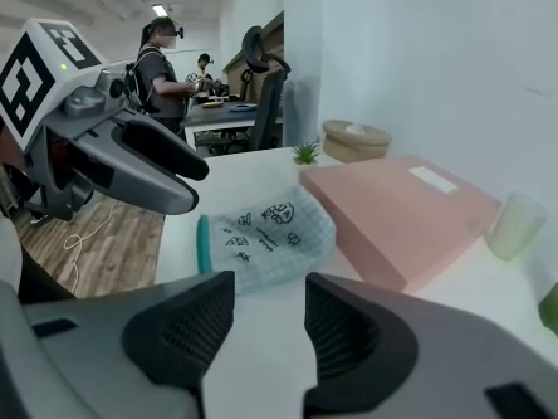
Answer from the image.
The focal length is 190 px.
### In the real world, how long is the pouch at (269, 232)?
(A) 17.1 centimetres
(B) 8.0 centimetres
A

